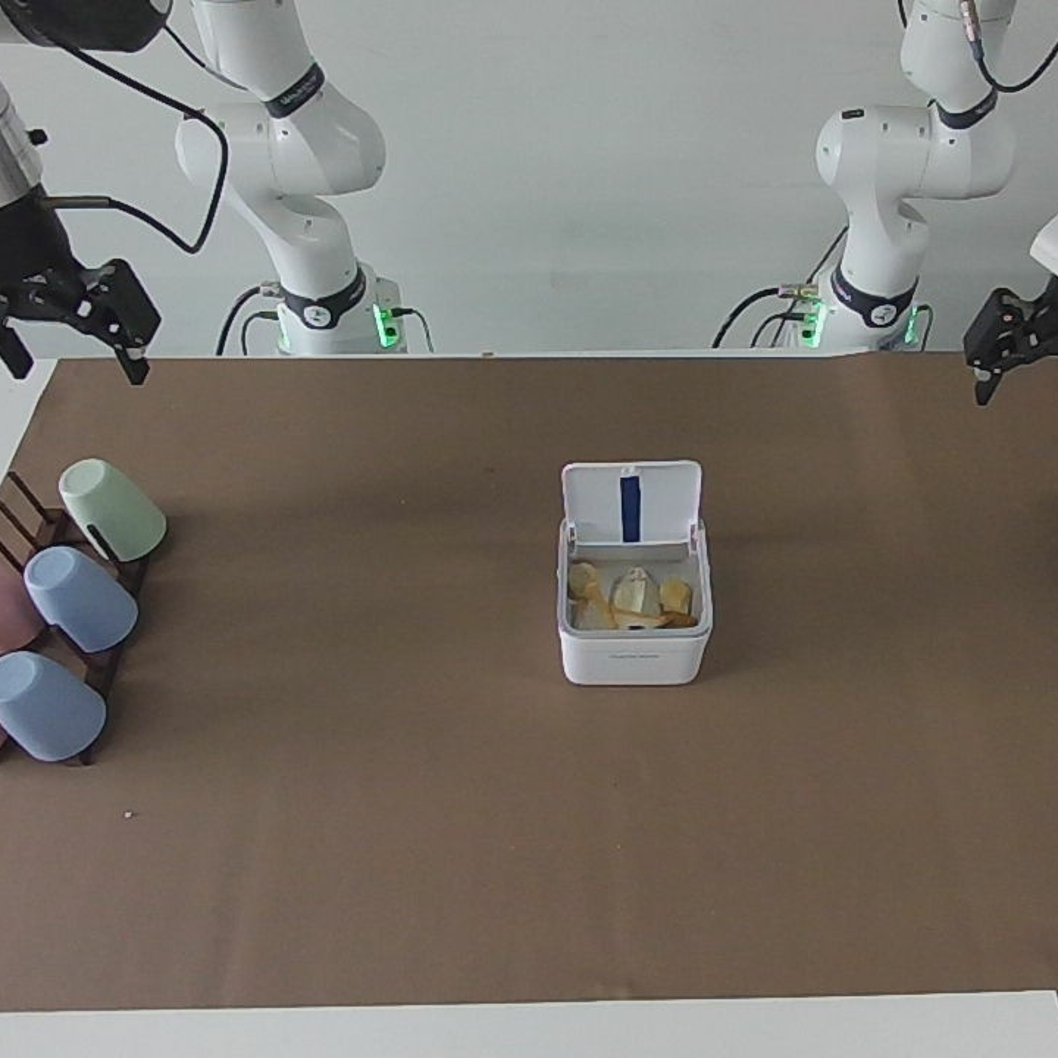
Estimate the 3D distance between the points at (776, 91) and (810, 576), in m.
1.01
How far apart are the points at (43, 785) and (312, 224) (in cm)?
74.6
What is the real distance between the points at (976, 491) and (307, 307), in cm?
92.9
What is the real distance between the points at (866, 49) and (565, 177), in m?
0.57
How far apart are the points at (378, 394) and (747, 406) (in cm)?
49.1
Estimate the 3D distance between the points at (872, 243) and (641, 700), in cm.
71.5
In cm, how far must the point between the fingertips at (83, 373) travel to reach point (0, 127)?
21.2
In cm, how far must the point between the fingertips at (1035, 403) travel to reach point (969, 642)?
33.6
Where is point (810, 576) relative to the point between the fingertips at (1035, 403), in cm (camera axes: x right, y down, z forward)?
-12.1, 15.9, 29.4
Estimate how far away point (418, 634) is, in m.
0.99
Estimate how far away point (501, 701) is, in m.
0.94
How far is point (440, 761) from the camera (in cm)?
90.3
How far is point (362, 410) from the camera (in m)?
1.18
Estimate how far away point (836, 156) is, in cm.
114.7
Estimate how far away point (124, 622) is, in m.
0.95
